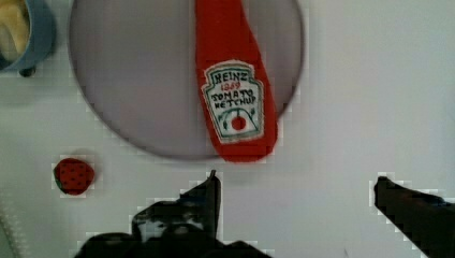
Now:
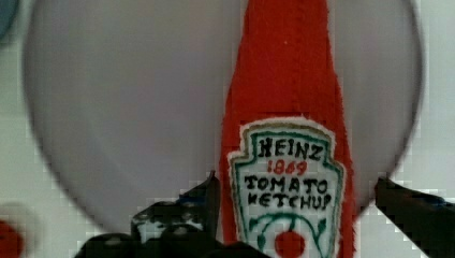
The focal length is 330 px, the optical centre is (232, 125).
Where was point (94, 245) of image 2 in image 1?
on the gripper
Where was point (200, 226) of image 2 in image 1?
on the gripper
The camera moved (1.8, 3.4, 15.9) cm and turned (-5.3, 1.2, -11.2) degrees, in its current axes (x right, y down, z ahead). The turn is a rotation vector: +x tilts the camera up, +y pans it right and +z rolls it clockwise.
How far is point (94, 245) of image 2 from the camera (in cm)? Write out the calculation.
Same point in image 1: it moves with the camera, so can't triangulate
Estimated depth ≈ 9.1 cm
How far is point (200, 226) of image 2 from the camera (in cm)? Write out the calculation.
Same point in image 1: it moves with the camera, so can't triangulate
Estimated depth ≈ 10.6 cm
